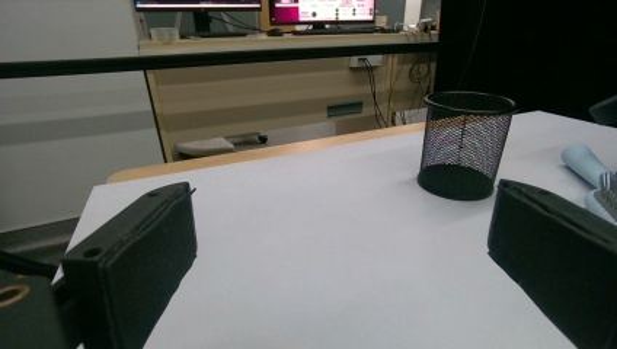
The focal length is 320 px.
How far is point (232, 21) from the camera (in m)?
1.743
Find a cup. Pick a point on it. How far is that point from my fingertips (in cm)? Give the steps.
Where the fingertips would meet: pixel (335, 195), depth ≈ 11.4 cm
Cup: pixel (467, 115), depth ≈ 29.6 cm
Forward = object depth − fingertip depth = 29.6 − 11.4 = 18.2 cm
Right of the fingertips ≈ 14.0 cm
Down from the fingertips ≈ -6.3 cm
Straight-line distance = √(forward² + right² + down²) = √(18.2² + 14.0² + (-6.3)²) = 23.8 cm
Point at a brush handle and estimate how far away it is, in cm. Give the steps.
Position in the image: (579, 157)
Edges: (578, 172), (593, 152)
Apparent size = √((593 − 578)² + (172 − 152)²) = 25 px
Real size ≈ 3.1 cm
Distance from the camera = focal length × real size ÷ apparent size = 320 × 3.1 ÷ 25 = 39.7 cm
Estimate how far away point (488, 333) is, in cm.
19.1
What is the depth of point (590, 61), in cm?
116.7
